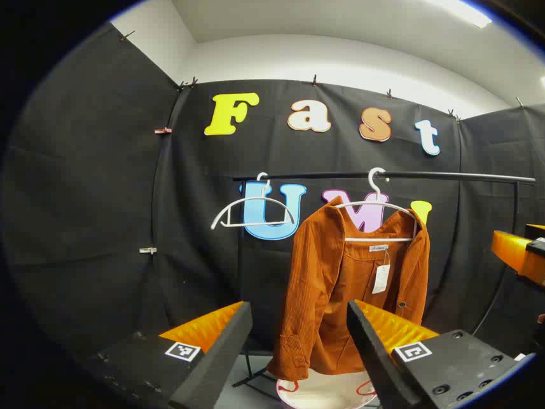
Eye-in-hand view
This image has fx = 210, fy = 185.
- Compare the depth of the orange jacket at pixel <338, 296> and the point at <288, 195>; which is closer to the camera?
- The orange jacket at pixel <338, 296> is nearer the lens.
- Report the depth value at the black rail at pixel <388, 176>. A rough figure will do.
- That's 41 cm.
- Find the depth of the point at <368, 237>. A rough figure will do.
- Somewhere near 50 cm.
- Find the distance between the point at <353, 86> and the camera. A rough figure will do.
- I'd say 98 cm.
